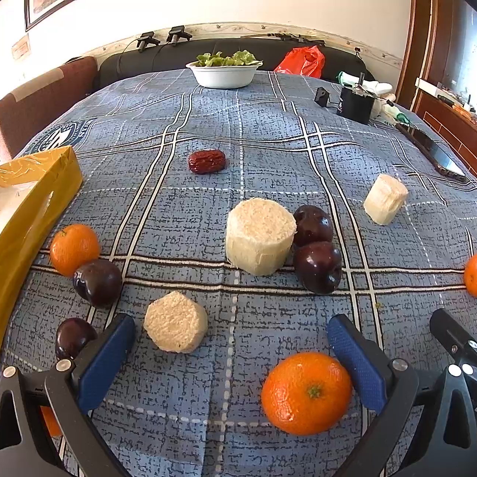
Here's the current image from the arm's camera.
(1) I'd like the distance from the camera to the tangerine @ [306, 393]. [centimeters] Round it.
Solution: 7 centimeters
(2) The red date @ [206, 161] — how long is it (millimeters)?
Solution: 32 millimeters
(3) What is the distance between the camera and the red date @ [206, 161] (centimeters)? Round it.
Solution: 18 centimeters
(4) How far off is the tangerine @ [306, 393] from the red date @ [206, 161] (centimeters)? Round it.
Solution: 17 centimeters
